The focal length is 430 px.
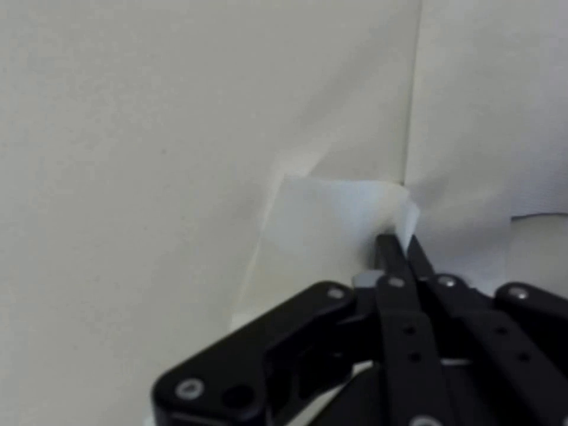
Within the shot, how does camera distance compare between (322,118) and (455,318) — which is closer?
(455,318)

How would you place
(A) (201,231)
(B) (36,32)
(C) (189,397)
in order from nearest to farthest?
1. (C) (189,397)
2. (B) (36,32)
3. (A) (201,231)

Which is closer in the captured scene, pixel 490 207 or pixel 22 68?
pixel 22 68

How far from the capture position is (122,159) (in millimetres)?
155

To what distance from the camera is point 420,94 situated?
0.156 metres

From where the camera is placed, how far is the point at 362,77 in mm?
152

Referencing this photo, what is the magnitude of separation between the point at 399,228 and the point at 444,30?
0.073m

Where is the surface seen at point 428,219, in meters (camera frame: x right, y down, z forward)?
(0.060, 0.003, 0.177)

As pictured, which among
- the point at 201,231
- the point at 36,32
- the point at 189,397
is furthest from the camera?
the point at 201,231

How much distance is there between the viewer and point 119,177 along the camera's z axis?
0.157 metres

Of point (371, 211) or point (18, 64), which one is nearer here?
point (18, 64)

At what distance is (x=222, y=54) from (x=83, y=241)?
0.085m

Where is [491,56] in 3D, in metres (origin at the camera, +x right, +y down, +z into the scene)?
(0.076, -0.057, 0.154)

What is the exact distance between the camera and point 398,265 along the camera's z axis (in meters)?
0.137

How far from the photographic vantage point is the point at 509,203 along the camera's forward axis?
0.585 feet

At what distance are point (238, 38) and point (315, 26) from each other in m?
0.026

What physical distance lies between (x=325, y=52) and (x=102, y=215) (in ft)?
0.322

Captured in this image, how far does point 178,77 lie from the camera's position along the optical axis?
14.6 cm

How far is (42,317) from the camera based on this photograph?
17.5 centimetres

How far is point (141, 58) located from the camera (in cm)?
14.3

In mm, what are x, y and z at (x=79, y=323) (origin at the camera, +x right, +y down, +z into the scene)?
(-80, 44, 178)

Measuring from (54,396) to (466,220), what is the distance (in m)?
0.189

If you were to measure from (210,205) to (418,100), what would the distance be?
0.284 ft
